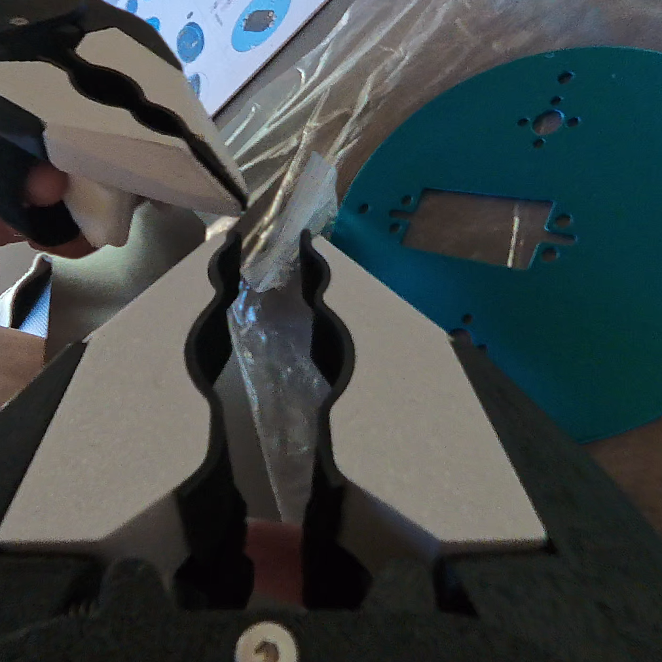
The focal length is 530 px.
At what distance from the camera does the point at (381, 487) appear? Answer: around 7.2 centimetres
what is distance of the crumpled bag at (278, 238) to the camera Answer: around 14.8 centimetres
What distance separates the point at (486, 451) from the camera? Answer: around 7.9 centimetres
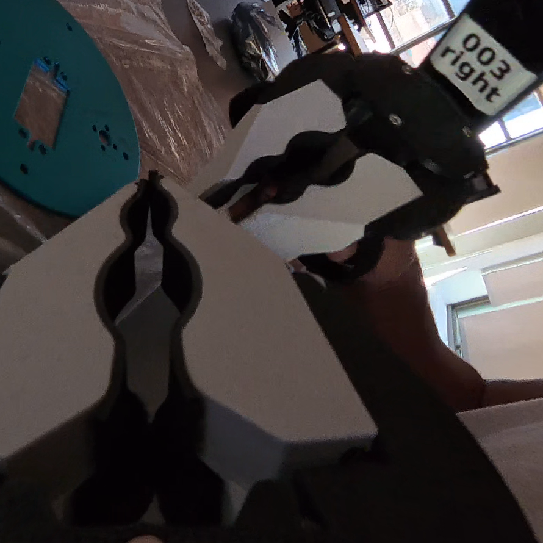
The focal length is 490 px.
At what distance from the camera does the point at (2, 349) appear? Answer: around 7.2 centimetres
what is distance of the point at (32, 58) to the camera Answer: around 18.4 centimetres
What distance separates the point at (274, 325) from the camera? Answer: around 8.7 centimetres
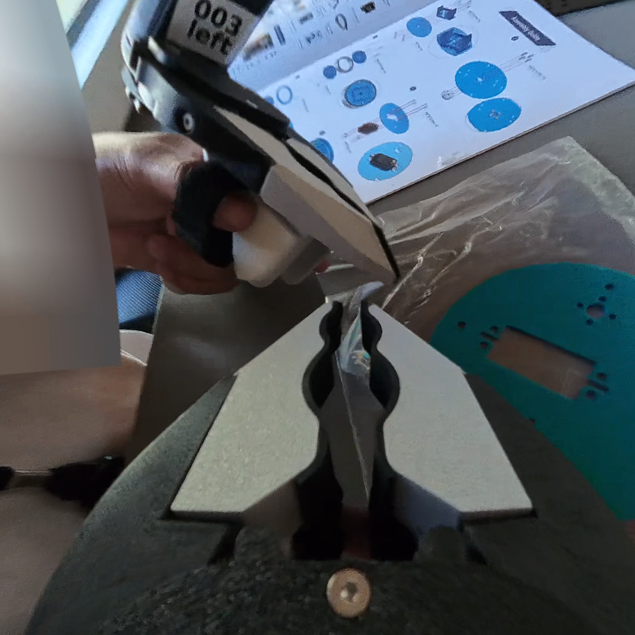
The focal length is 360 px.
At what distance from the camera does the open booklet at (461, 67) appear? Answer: around 28.8 centimetres
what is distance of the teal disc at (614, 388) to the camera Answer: around 13.7 centimetres
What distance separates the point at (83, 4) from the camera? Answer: around 266.0 centimetres
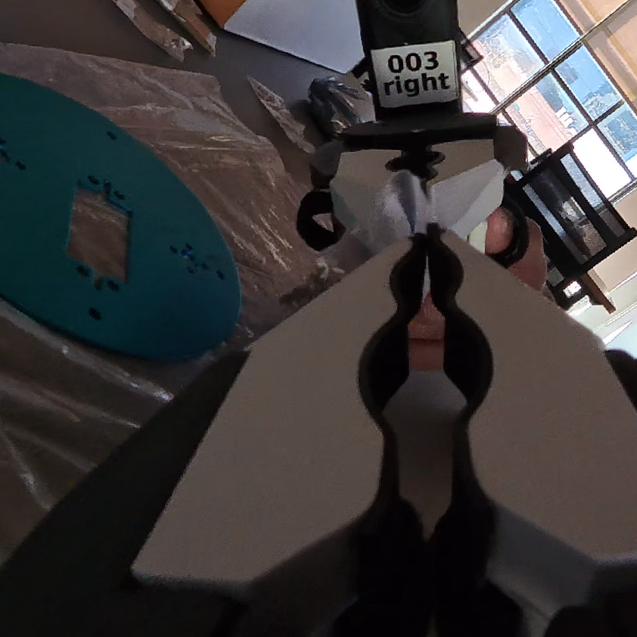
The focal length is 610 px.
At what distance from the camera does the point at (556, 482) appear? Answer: around 7.1 centimetres
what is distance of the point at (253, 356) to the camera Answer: around 9.8 centimetres
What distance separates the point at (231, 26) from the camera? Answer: around 46.9 centimetres
